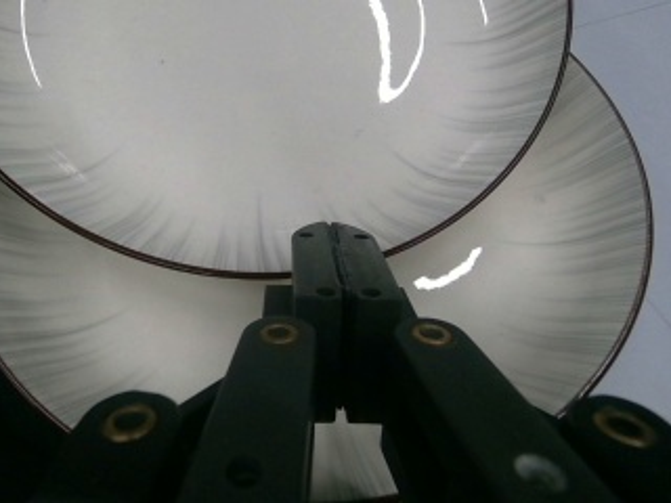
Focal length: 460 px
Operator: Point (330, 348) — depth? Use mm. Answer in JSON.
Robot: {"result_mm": 77}
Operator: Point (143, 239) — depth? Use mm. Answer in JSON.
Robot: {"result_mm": 124}
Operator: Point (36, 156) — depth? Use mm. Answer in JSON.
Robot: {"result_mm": 118}
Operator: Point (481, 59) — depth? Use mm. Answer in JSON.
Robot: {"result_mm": 151}
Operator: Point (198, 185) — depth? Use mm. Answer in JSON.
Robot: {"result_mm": 143}
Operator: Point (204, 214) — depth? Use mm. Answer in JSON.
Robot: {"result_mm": 138}
